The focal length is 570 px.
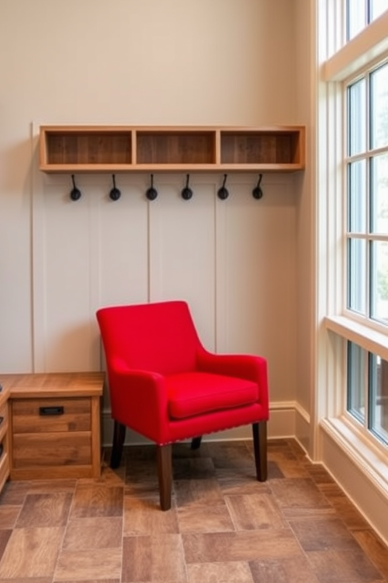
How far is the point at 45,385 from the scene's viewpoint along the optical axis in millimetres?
3087

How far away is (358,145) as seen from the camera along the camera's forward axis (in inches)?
112

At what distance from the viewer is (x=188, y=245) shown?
11.2 feet

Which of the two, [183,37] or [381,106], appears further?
[183,37]

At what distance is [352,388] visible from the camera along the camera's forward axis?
3.03 metres

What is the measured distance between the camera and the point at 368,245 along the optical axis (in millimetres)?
2780

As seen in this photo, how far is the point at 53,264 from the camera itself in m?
3.34

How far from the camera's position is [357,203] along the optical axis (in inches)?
115

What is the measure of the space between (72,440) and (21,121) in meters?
1.79

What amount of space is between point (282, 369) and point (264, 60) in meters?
1.88

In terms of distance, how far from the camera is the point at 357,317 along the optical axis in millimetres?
2883

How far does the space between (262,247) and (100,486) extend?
1596 mm

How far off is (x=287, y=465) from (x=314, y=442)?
0.62 ft

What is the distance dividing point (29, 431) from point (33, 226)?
113 centimetres

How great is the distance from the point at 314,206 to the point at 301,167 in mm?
277

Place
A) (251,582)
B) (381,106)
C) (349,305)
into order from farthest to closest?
1. (349,305)
2. (381,106)
3. (251,582)

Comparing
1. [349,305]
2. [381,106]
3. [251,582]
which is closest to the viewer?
[251,582]

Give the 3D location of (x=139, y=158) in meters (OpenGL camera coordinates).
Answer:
(-0.32, 0.78, -3.30)

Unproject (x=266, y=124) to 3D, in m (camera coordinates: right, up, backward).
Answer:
(0.44, 1.01, -3.36)

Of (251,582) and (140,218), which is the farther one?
(140,218)

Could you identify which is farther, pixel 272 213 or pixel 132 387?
pixel 272 213

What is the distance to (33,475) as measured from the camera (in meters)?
3.01

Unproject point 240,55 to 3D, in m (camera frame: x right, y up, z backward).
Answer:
(0.28, 1.41, -3.32)
